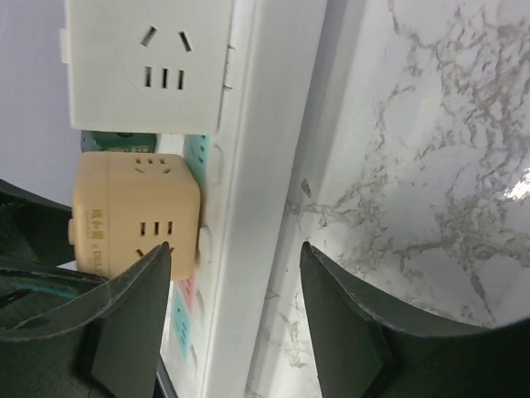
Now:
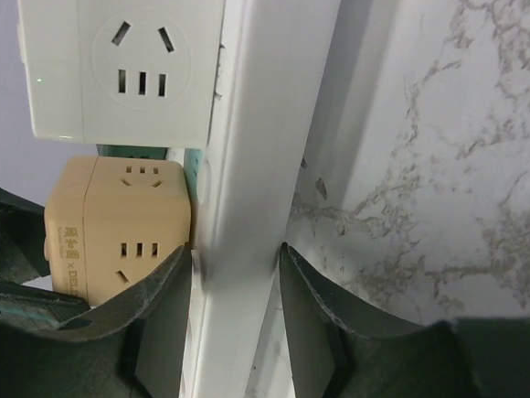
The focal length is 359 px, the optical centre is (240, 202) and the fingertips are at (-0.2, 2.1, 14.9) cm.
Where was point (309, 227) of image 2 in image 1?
[295, 222]
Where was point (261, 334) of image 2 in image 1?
[260, 323]
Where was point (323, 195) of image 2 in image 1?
[307, 193]
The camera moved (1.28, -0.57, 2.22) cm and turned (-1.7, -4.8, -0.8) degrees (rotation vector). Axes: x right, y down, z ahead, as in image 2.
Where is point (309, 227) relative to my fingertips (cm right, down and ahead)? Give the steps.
Match in image 1: (295, 222)
Lens distortion: small
Without the rotation = (295, 222) rotated by (1.7, 4.8, 0.8) degrees = (326, 213)
Disparity in x = 326 - 309 = 17 px
Pixels from centre = 326 - 240 = 86 px
Depth = (focal length × move right - pixels from centre × move ahead) / disparity = (359 × 1.28 - 86 × 2.22) / 17 = (459.52 - 190.92) / 17 = 268.6 / 17 = 15.8 cm
Right of the camera = (x - centre x) × depth / focal length = (309 - 240) × 15.8 / 359 = 3.0 cm
Down from the camera = (y - centre y) × depth / focal length = (227 - 202) × 15.8 / 359 = 1.1 cm
From the fingertips = (right, down, depth) - fingertips = (3.0, 1.1, 15.8) - (-0.2, 2.1, 14.9) = (3.2, -1.0, 0.9) cm
Would closing now pinch that exact spot? maybe
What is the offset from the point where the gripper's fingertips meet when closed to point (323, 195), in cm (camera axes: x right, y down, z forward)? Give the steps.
Match in image 1: (307, 193)
Lens distortion: small
Without the rotation = (307, 193) rotated by (1.7, 4.8, 0.8) degrees = (339, 183)
Disparity in x = 339 - 323 = 16 px
Pixels from centre = 339 - 240 = 99 px
Depth = (focal length × move right - pixels from centre × move ahead) / disparity = (359 × 1.28 - 99 × 2.22) / 16 = (459.52 - 219.78) / 16 = 239.74 / 16 = 15.0 cm
Right of the camera = (x - centre x) × depth / focal length = (323 - 240) × 15.0 / 359 = 3.5 cm
Down from the camera = (y - centre y) × depth / focal length = (195 - 202) × 15.0 / 359 = -0.3 cm
From the fingertips = (right, down, depth) - fingertips = (3.5, -0.3, 15.0) - (-0.2, 2.1, 14.9) = (3.7, -2.4, 0.1) cm
Would closing now pinch that exact spot? no
